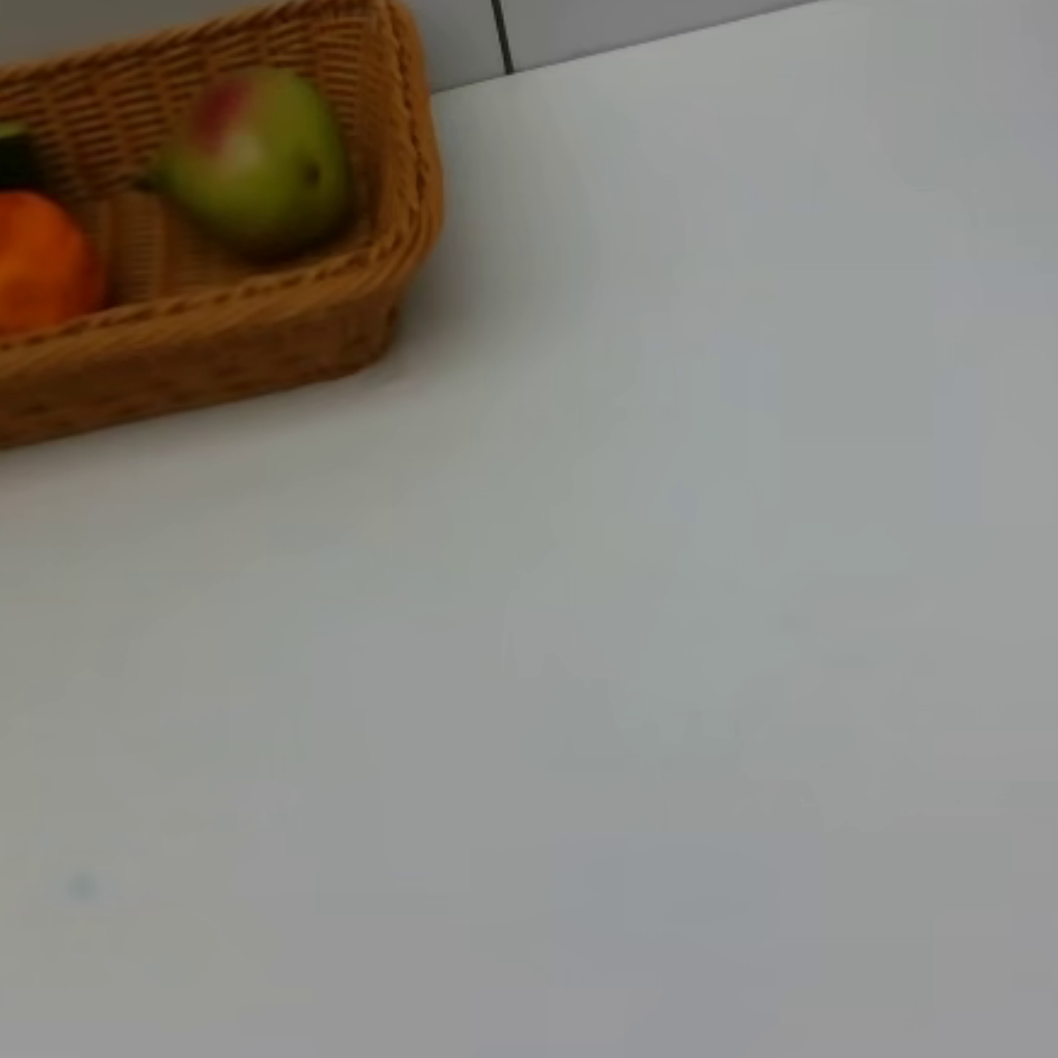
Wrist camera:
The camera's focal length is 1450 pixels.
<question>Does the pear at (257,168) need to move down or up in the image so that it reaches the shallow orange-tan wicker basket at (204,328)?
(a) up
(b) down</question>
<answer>(b)</answer>
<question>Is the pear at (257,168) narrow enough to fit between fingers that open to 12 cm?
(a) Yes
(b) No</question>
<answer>(a)</answer>
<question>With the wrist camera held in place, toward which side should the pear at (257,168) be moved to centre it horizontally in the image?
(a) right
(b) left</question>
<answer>(a)</answer>
